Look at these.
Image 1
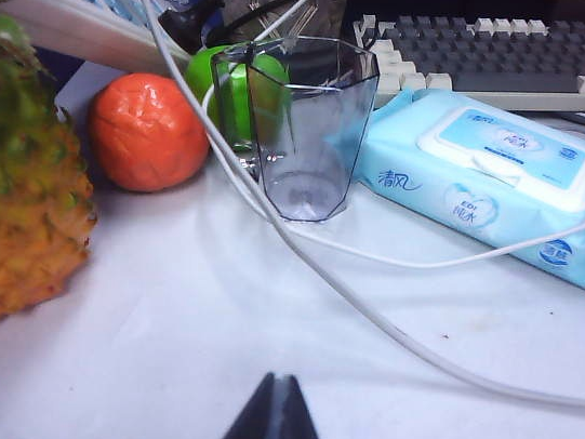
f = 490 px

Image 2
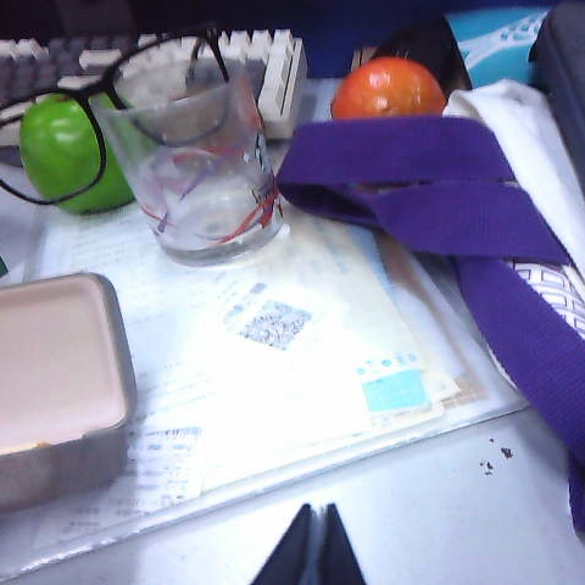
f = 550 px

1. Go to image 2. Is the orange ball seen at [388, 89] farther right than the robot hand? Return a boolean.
True
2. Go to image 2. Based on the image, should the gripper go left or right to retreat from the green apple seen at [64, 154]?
Right
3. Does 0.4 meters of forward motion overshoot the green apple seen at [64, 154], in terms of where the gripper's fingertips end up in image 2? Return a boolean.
True
